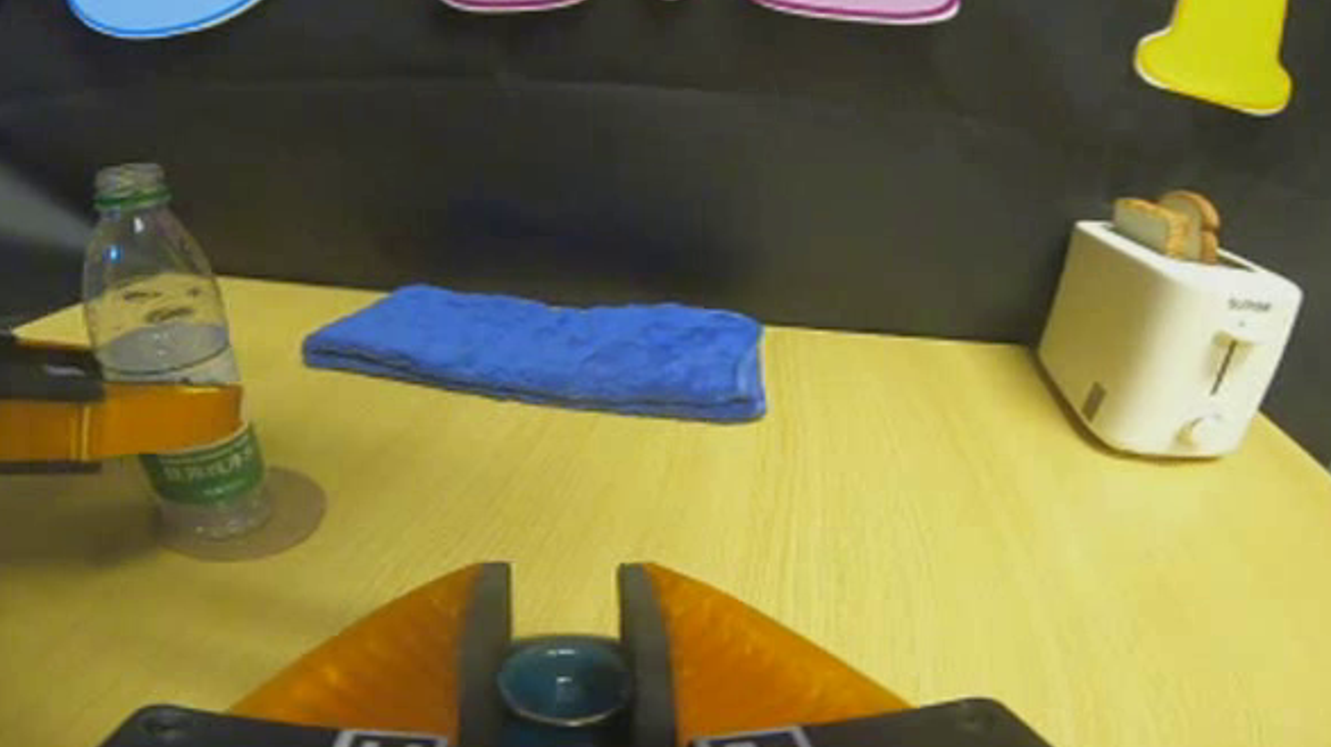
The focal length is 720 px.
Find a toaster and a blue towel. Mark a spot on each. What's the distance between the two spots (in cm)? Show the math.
Toaster: at (1166, 337), depth ~ 34.4 cm
Blue towel: at (543, 353), depth ~ 54.8 cm
Offset in the image plane ~ 39.9 cm
Depth offset = 54.8 - 34.4 = 20.4 cm
Straight-line distance = sqrt(offset in the image plane**2 + depth offset**2) = sqrt(39.9**2 + 20.4**2) = 44.8 cm
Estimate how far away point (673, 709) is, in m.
0.085
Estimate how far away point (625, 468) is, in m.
0.427
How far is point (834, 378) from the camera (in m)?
0.546
